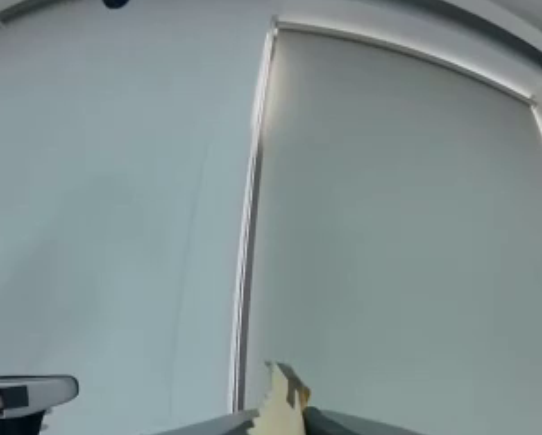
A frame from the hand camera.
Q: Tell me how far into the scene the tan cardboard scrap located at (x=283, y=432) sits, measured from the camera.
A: roughly 7.6 cm
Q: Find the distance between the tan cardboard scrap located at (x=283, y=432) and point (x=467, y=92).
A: roughly 172.0 cm
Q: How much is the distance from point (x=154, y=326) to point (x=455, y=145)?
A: roughly 125.7 cm
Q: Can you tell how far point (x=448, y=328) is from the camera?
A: roughly 67.8 cm
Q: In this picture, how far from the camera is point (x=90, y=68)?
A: roughly 83.6 cm
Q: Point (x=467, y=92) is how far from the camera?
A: roughly 122.1 cm
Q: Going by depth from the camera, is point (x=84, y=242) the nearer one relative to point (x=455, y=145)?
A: yes
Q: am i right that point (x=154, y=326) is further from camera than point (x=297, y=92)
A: no
